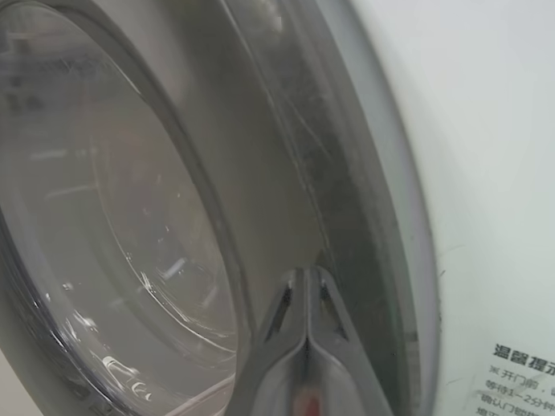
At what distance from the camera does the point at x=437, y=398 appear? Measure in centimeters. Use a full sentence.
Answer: The estimated depth of the point at x=437, y=398 from the camera is 11.6 centimeters.
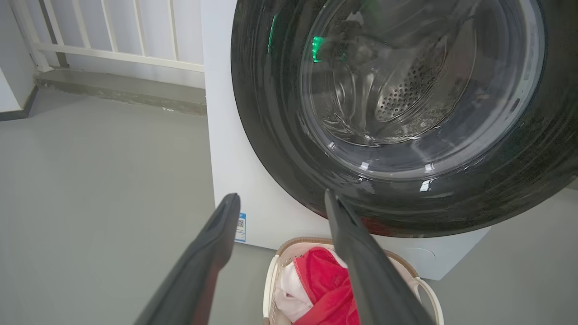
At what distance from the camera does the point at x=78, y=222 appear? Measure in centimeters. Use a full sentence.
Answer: The estimated depth of the point at x=78, y=222 from the camera is 53.3 centimeters.
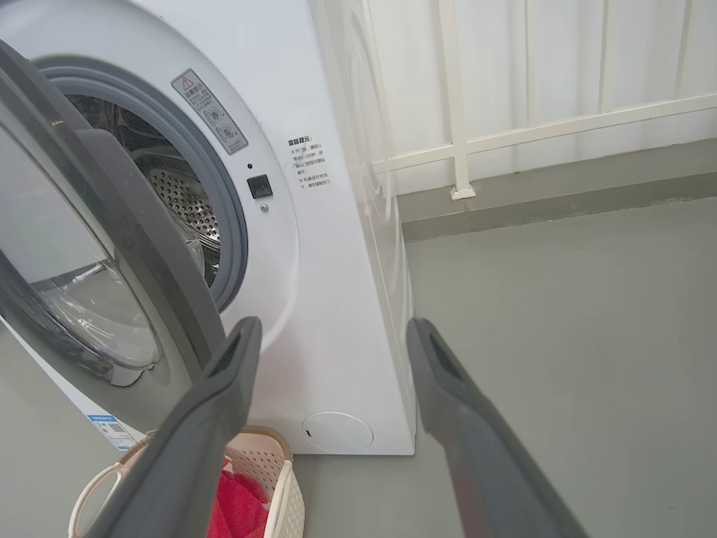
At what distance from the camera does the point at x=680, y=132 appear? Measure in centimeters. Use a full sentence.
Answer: The estimated depth of the point at x=680, y=132 from the camera is 103.1 centimeters.
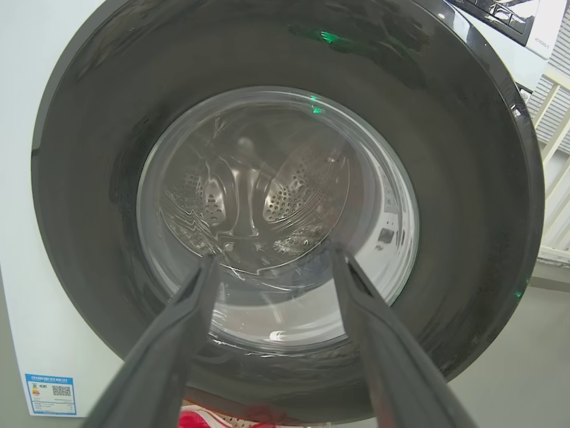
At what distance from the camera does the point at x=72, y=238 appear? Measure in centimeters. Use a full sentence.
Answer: The estimated depth of the point at x=72, y=238 from the camera is 27.9 centimeters.
